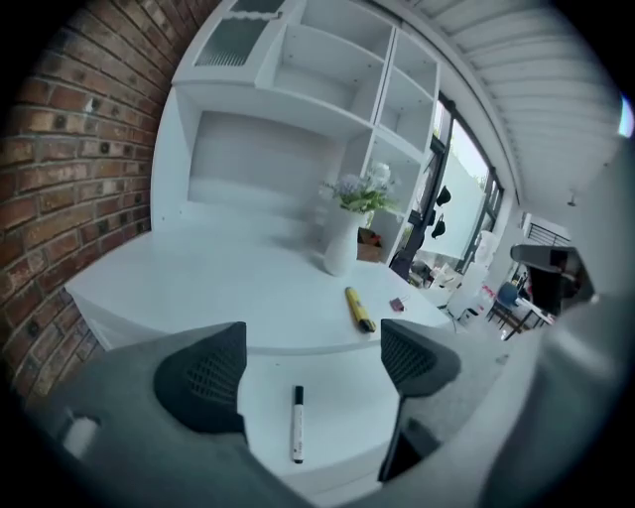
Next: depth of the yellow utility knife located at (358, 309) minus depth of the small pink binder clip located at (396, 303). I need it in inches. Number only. -2.5
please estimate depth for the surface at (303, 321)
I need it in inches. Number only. 10.4
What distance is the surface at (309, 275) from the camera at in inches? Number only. 16.9
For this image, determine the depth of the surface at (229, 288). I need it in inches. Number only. 11.3
